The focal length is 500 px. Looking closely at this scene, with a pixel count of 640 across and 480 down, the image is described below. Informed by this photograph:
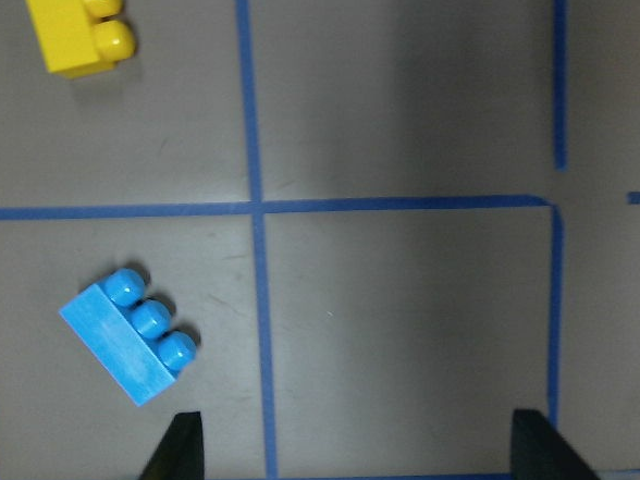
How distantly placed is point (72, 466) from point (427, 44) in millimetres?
421

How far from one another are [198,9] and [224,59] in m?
0.04

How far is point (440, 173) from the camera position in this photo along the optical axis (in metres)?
0.37

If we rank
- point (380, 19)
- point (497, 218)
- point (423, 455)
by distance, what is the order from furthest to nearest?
point (423, 455) > point (497, 218) > point (380, 19)

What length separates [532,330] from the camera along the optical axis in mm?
385

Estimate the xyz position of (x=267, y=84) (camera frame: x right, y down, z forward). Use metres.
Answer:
(-0.037, -0.110, 0.355)

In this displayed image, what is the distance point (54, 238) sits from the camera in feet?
1.22

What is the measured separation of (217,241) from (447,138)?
183 mm

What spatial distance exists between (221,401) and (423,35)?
1.008 feet

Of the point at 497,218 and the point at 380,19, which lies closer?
the point at 380,19

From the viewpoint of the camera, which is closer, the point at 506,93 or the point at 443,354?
the point at 506,93

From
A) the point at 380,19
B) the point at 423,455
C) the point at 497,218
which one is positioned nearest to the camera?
the point at 380,19

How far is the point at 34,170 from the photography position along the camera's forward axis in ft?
1.19

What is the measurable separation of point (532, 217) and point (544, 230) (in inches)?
0.54

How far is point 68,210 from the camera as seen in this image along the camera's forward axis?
368 millimetres

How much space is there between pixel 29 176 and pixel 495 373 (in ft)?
1.24

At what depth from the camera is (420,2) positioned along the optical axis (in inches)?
13.73

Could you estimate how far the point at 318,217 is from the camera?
1.213ft

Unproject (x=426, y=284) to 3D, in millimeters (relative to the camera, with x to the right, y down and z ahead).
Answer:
(79, 33, 378)

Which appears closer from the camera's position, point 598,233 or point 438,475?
point 598,233

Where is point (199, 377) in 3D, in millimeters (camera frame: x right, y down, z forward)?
(-91, 104, 385)

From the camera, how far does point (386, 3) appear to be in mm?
349

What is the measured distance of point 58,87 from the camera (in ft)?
1.16
